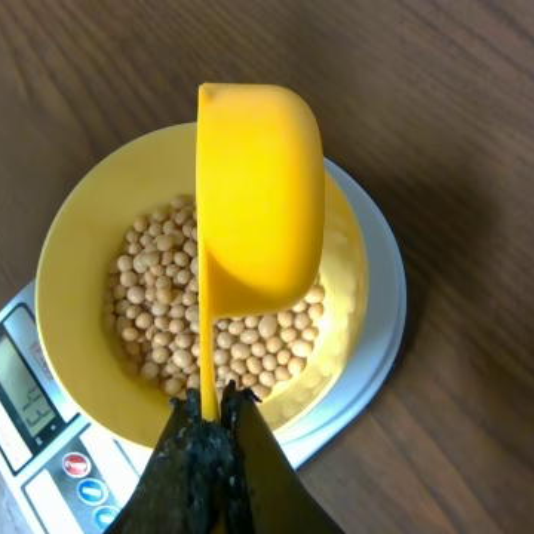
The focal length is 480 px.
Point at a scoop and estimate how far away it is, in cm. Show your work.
Pixel: (258, 153)
Edges: (199, 252), (321, 252)
Size in pixels = 321 − 199 = 122 px
Actual size ≈ 2.7 cm
Distance from the camera = focal length × actual size ÷ size in pixels = 480 × 2.7 ÷ 122 = 10.6 cm
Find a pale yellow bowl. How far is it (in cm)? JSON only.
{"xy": [143, 175], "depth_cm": 19.8}
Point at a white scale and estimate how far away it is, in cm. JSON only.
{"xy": [71, 469], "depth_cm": 22.3}
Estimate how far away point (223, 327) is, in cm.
19.6
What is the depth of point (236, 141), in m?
0.102
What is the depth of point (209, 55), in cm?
29.2
